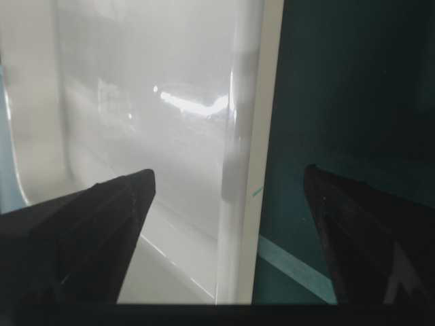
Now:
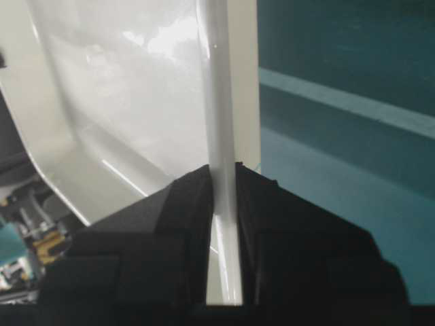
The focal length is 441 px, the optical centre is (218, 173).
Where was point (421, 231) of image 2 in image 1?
out of view
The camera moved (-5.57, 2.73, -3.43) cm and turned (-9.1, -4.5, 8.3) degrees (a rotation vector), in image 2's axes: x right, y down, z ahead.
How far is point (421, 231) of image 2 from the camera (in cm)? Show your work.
In image 1: out of view, so can't triangulate
Estimated depth ≈ 26.2 cm
